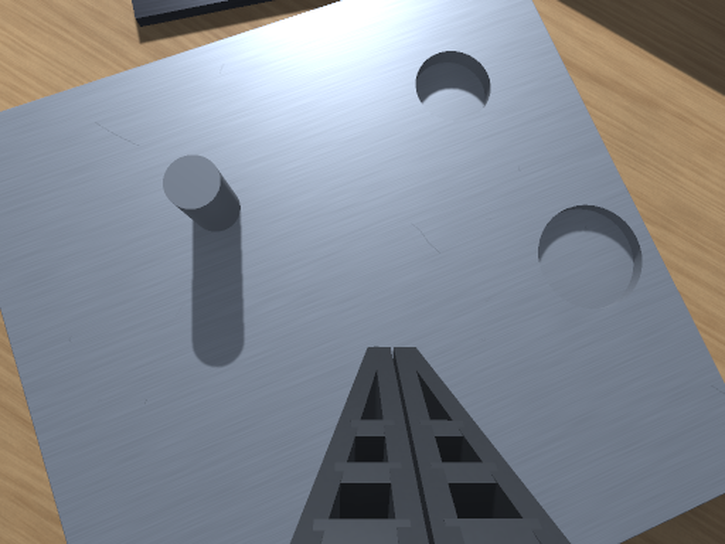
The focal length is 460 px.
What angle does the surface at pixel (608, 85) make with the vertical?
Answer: 90°
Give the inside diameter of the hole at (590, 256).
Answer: 1.4 inches
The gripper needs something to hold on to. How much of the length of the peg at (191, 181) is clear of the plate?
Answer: 1.0 inches
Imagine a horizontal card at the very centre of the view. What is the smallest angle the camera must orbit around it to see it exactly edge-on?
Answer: 80°
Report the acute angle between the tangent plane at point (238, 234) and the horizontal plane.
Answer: 0°
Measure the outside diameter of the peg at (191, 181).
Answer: 0.6 inches
